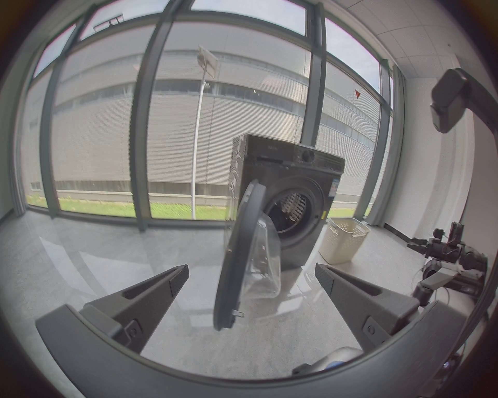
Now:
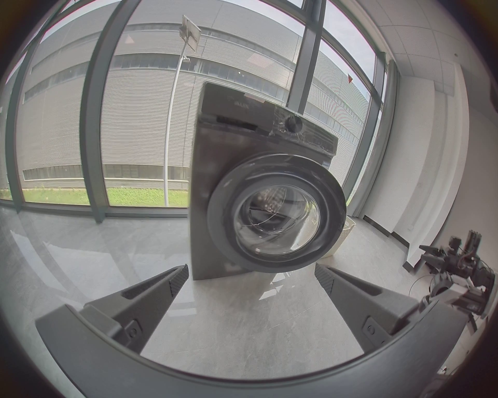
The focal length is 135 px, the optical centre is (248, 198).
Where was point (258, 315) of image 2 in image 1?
[284, 308]
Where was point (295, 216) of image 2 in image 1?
[313, 224]
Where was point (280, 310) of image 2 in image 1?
[302, 305]
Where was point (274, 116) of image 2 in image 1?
[294, 152]
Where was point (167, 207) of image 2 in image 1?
[203, 220]
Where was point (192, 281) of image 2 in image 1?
hidden
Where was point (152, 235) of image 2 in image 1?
[192, 242]
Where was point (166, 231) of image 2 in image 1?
[204, 239]
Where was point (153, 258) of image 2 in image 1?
[194, 261]
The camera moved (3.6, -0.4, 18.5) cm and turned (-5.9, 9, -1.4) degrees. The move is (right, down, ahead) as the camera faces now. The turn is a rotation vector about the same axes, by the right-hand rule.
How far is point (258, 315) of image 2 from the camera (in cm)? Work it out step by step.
Match in image 1: (284, 308)
Lens distortion: too large to triangulate
Depth by eye: about 52.5 cm
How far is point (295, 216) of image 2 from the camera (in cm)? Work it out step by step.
Match in image 1: (313, 224)
Lens distortion: small
Corrected for the turn = (313, 224) rotated by (5.9, -9, 1.4) degrees = (287, 210)
Parallax in x = 287 - 295 = -8 px, too small to triangulate
Depth by eye: about 63.2 cm
